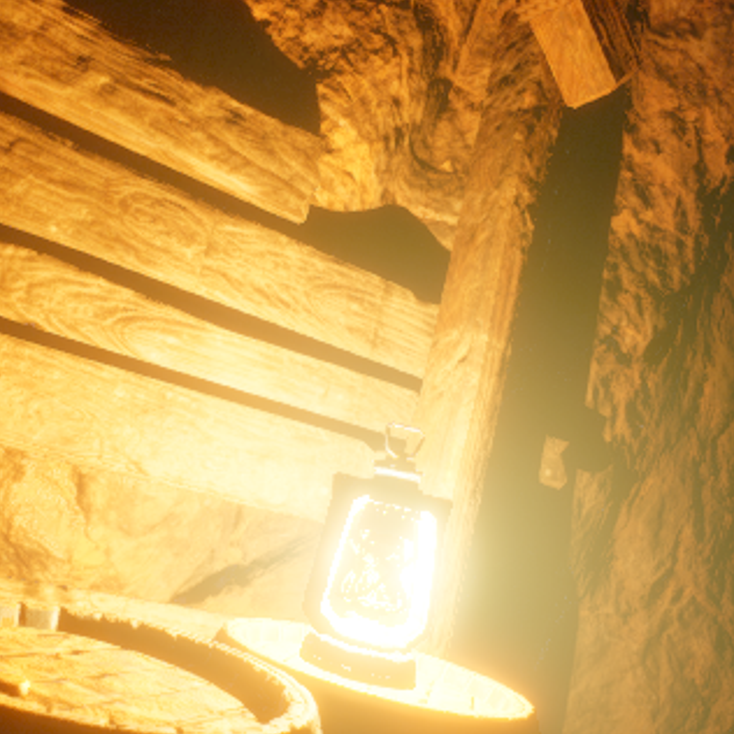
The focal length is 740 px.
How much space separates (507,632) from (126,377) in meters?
2.02

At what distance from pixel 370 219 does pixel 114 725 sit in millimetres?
1969

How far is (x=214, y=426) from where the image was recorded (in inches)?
74.6

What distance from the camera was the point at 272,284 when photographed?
2014mm

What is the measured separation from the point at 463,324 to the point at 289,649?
1.02 meters

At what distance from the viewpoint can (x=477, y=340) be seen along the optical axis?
2.06 meters

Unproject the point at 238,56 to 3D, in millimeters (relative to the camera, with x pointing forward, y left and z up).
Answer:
(2162, 386, 904)

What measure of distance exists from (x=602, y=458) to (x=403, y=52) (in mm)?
1796

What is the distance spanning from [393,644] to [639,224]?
2293 millimetres

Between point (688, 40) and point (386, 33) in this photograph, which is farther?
point (688, 40)

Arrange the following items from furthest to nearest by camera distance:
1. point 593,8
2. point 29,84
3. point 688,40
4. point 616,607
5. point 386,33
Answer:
point 616,607 > point 688,40 > point 386,33 > point 593,8 > point 29,84

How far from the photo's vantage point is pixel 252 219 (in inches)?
85.4

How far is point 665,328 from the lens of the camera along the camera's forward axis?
3260 mm

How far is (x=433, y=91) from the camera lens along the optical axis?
248cm

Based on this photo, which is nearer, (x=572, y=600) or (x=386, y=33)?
(x=386, y=33)

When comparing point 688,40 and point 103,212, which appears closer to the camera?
point 103,212

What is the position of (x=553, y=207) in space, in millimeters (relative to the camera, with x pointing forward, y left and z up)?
(2764, -645, 562)

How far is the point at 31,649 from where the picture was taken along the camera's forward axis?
1.01 metres

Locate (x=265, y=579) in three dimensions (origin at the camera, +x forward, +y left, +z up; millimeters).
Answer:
(2644, 375, -771)

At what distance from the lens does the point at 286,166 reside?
6.69 feet

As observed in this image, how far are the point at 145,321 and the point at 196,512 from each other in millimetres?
836

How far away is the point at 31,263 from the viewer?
5.42 ft

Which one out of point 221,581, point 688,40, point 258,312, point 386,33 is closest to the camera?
point 258,312
